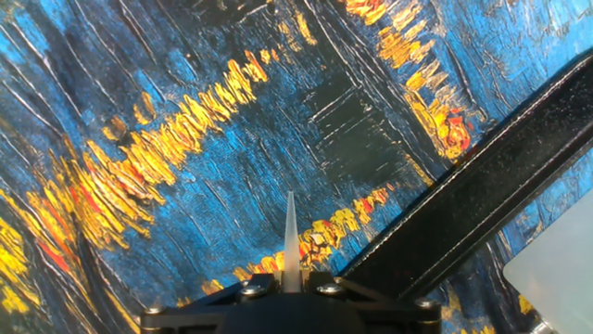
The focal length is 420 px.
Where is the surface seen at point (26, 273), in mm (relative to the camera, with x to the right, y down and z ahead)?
(-164, 66, 252)

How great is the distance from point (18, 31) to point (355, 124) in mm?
186

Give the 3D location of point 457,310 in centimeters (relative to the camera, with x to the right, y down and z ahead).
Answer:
(10.8, 10.1, 28.9)

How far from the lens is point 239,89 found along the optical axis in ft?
0.775

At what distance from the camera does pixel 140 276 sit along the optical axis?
0.258 meters

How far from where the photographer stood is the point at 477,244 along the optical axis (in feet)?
0.872

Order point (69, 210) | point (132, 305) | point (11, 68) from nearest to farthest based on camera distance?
point (11, 68) → point (69, 210) → point (132, 305)

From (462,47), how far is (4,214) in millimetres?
280

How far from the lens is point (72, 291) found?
0.845 feet

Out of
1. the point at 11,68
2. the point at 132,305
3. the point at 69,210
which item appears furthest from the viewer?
the point at 132,305

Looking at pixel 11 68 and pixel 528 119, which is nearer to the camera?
pixel 11 68

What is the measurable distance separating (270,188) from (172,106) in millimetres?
73

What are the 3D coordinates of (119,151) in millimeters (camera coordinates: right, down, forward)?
(-101, -6, 236)

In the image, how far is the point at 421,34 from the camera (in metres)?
0.238

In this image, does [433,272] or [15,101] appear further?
[433,272]

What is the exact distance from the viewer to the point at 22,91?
0.224m

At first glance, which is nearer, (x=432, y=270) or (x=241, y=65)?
(x=241, y=65)

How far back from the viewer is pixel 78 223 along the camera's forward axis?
245 mm

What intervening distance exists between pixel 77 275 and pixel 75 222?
0.114ft

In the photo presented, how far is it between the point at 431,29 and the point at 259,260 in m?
0.171

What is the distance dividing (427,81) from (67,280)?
0.246 meters

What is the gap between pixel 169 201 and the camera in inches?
9.78

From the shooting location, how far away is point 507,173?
0.256m
